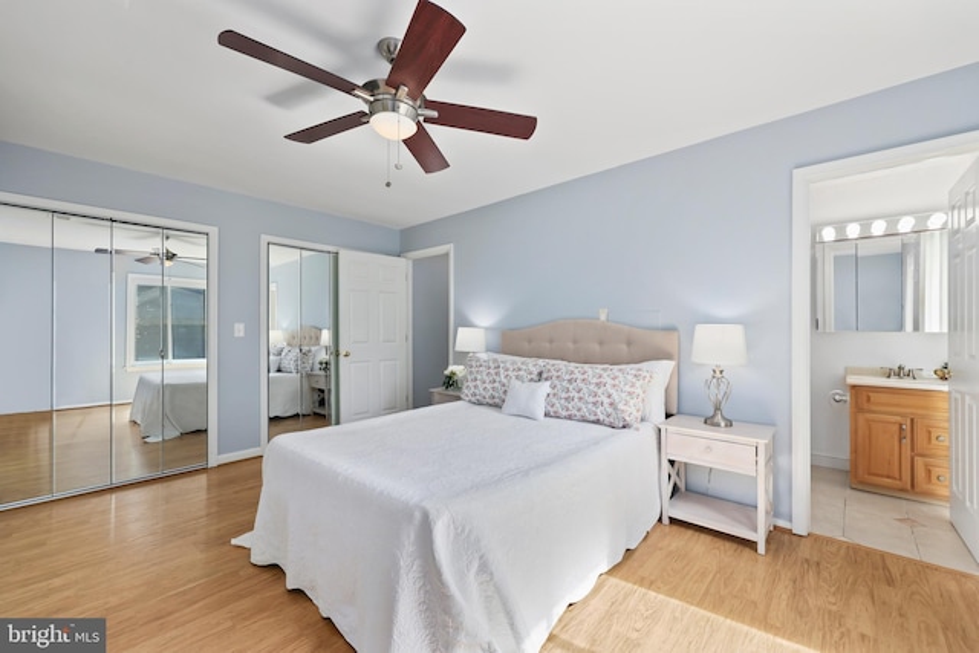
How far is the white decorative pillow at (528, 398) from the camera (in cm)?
284.8
